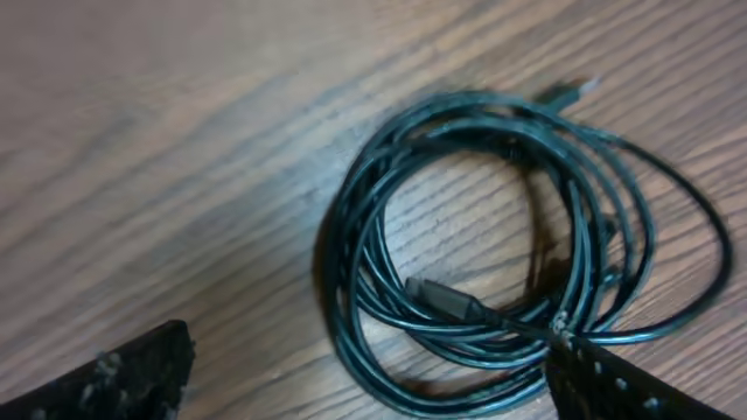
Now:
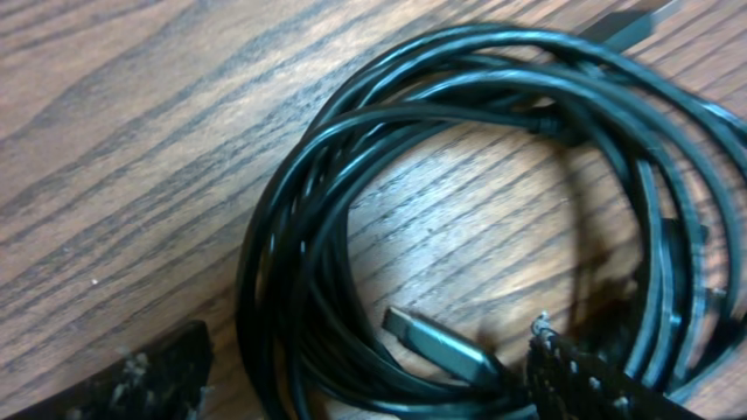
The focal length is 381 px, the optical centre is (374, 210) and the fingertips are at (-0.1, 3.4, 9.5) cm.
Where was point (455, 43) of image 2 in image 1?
[455, 103]
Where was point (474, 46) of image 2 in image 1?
[467, 105]
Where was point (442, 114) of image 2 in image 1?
[448, 146]
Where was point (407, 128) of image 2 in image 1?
[425, 153]
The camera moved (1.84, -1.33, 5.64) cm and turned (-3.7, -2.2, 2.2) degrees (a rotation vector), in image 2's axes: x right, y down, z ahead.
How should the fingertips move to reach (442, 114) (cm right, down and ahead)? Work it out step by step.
Match in image 1: (448, 146)
Lens distortion: small
With the camera's turn undone = (448, 146) rotated by (3.7, 2.2, -2.2) degrees = (461, 117)
Shift in x = 461 − 442 = 19 px
Pixels from centre = 461 − 374 = 87 px
Depth = (focal length × move right − pixels from centre × move ahead) / shift = (381 × 1.84 − 87 × 5.64) / 19 = (701.04 − 490.68) / 19 = 210.36 / 19 = 11.1 cm
Right of the camera = (x − centre x) × depth / focal length = (442 − 374) × 11.1 / 381 = 2.0 cm
Down from the camera = (y − centre y) × depth / focal length = (114 − 210) × 11.1 / 381 = -2.8 cm
Offset = (right, down, depth) − fingertips = (2.0, -2.8, 11.1) − (-0.1, 3.4, 9.5) = (2.1, -6.2, 1.6) cm
Between the fingers? no
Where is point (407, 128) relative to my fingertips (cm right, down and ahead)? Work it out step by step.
Match in image 1: (425, 153)
Lens distortion: small
With the camera's turn undone = (425, 153) rotated by (3.7, 2.2, -2.2) degrees = (438, 125)
Shift in x = 438 − 407 = 31 px
Pixels from centre = 438 − 374 = 64 px
Depth = (focal length × move right − pixels from centre × move ahead) / shift = (381 × 1.84 − 64 × 5.64) / 31 = (701.04 − 360.96) / 31 = 340.08 / 31 = 11.0 cm
Right of the camera = (x − centre x) × depth / focal length = (407 − 374) × 11.0 / 381 = 1.0 cm
Down from the camera = (y − centre y) × depth / focal length = (128 − 210) × 11.0 / 381 = -2.4 cm
Offset = (right, down, depth) − fingertips = (1.0, -2.4, 11.0) − (-0.1, 3.4, 9.5) = (1.1, -5.8, 1.5) cm
Between the fingers? no
